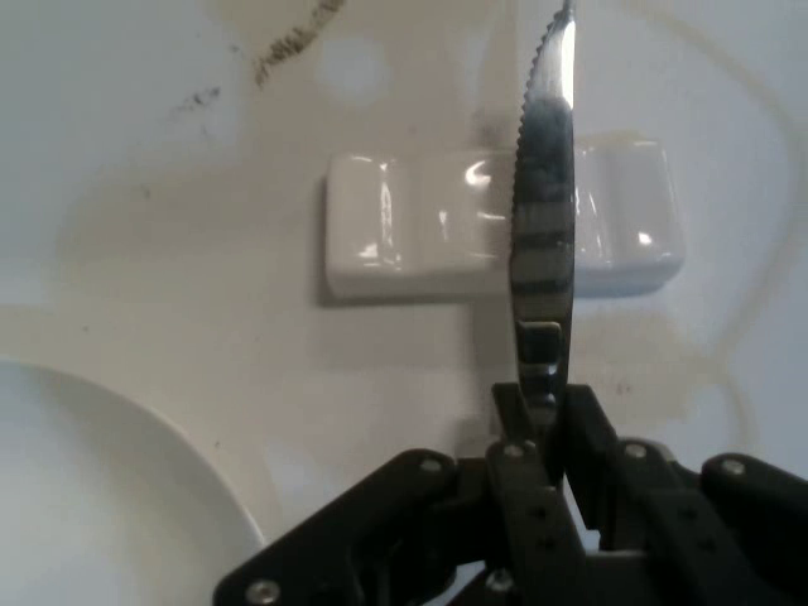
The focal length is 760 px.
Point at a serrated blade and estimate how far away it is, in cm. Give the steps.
Location: (543, 227)
Edge pixels: (513, 203), (575, 205)
Apparent size = sqrt((575 - 513)^2 + (205 - 203)^2) = 62 px
True size ≈ 1.4 cm
Depth = focal length * true size / apparent size = 760 * 1.4 / 62 = 17.2 cm
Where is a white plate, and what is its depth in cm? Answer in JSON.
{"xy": [116, 516], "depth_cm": 20.0}
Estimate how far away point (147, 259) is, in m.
0.221
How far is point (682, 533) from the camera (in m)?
0.106
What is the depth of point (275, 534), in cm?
20.5
